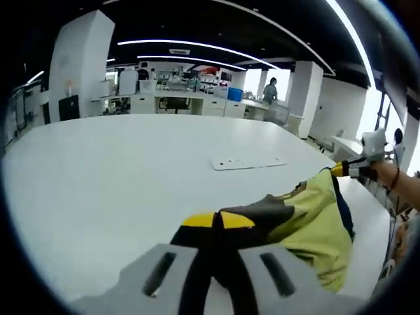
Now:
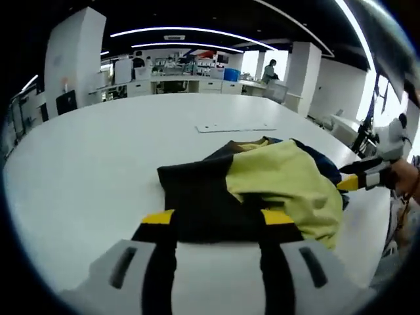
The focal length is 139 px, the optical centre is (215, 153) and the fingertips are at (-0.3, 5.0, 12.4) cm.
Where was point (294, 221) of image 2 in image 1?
[317, 273]
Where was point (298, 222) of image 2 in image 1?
[319, 274]
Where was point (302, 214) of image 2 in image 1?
[323, 266]
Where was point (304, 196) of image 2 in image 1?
[329, 254]
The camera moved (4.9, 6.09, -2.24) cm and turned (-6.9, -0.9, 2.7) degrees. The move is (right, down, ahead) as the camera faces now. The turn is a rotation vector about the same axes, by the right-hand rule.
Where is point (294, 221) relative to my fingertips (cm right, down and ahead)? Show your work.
Same point in image 1: (317, 273)
Lens distortion: too large to triangulate
Estimated depth ~ 14.0 cm
Right of the camera ~ 10.1 cm
Down from the camera ~ 8.6 cm
From the fingertips = (right, down, depth) - fingertips = (10.1, 8.6, 14.0) - (-0.3, 5.0, 12.4) = (10.4, 3.6, 1.6) cm
Between the fingers? no
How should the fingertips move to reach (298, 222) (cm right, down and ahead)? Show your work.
Same point in image 1: (319, 274)
Lens distortion: too large to triangulate
Estimated depth ~ 13.7 cm
Right of the camera ~ 10.5 cm
Down from the camera ~ 8.8 cm
From the fingertips = (right, down, depth) - fingertips = (10.5, 8.8, 13.7) - (-0.3, 5.0, 12.4) = (10.8, 3.8, 1.3) cm
Between the fingers? no
